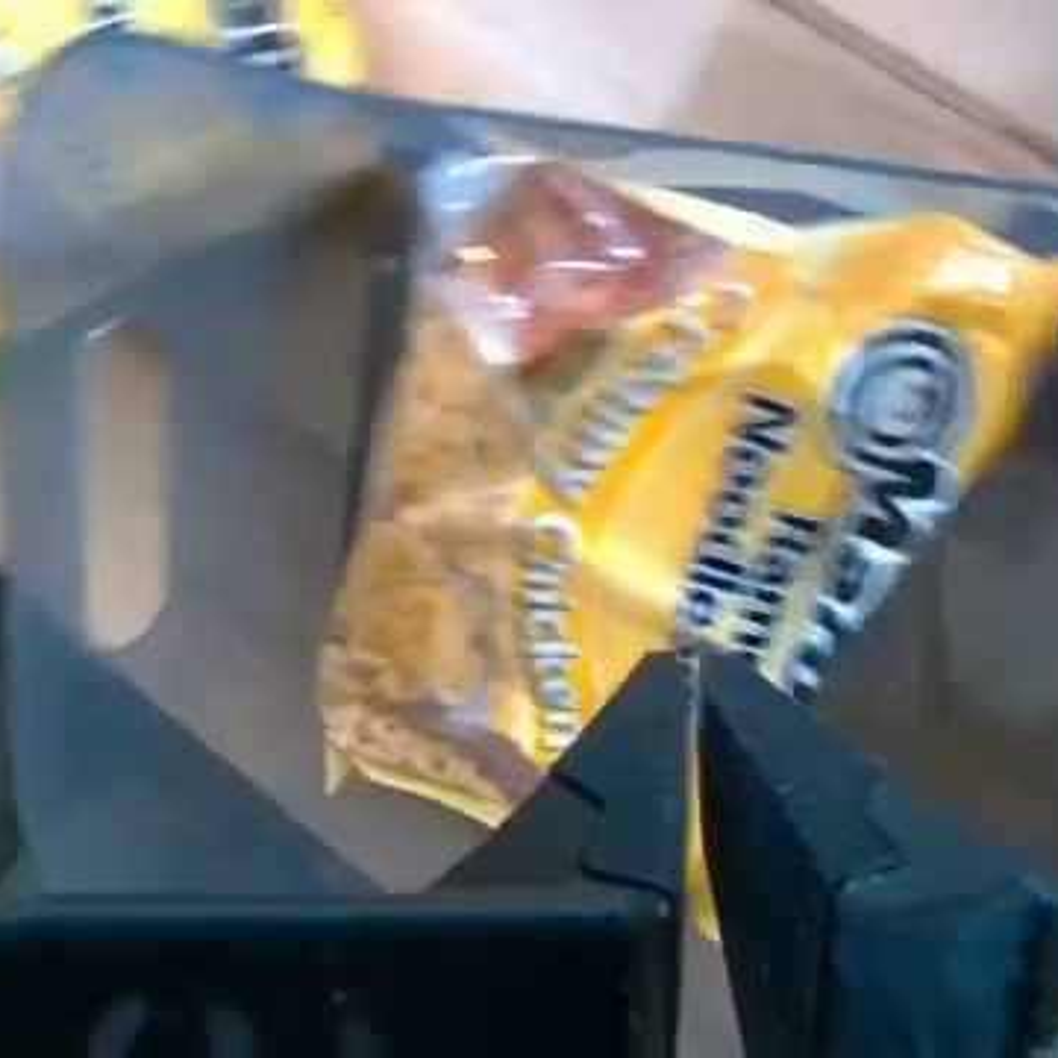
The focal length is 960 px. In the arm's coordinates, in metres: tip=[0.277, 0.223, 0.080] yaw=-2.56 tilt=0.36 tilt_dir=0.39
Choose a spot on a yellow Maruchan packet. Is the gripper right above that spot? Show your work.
Yellow Maruchan packet: at (612, 468)
Going straight down, the gripper lands at: (755, 592)
Offset right in the image ≈ -0.022 m
Offset up in the image ≈ 0.017 m
Image right, in the arm's axes = (cos(yaw), sin(yaw)) = (cos(-2.56), sin(-2.56)) = (-0.836, -0.549)
Image up, in the arm's axes = (-sin(yaw), cos(yaw)) = (0.549, -0.836)
Move = offset right · image right + offset up · image up = -0.022 · (-0.836, -0.549) + 0.017 · (0.549, -0.836) = (0.028, -0.002) m
New position = tip + move = (0.277, 0.223) + (0.028, -0.002) = (0.305, 0.221) m
Length of the move = √(0.028² + (-0.002)²) = 0.028 m
Lined up (within 0.02 m)? 0.028 ≥ 0.02, so no
